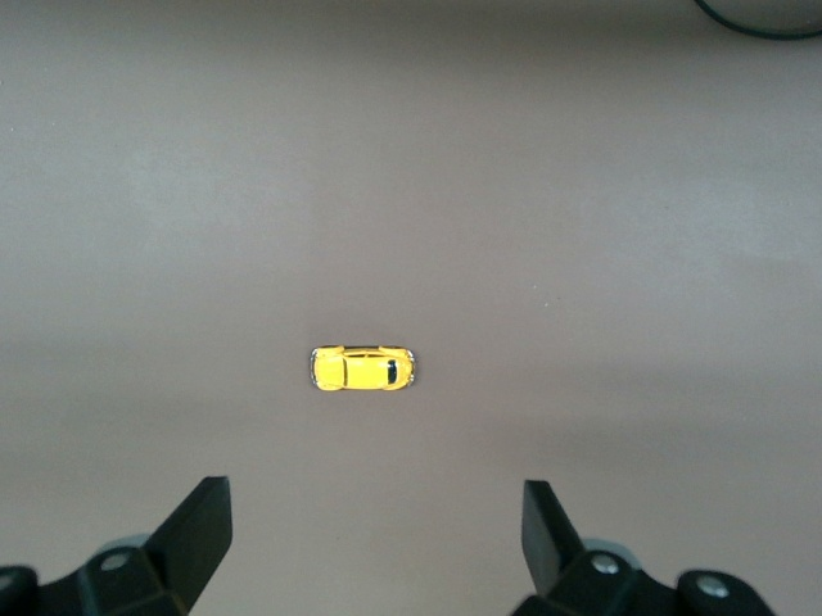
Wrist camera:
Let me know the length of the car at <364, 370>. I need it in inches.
~4.4 inches
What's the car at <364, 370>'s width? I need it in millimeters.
~45 millimeters
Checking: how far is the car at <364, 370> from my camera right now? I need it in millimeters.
~517 millimeters
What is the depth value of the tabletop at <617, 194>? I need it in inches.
~20.8 inches
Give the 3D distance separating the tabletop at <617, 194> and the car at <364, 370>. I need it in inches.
~12.9 inches
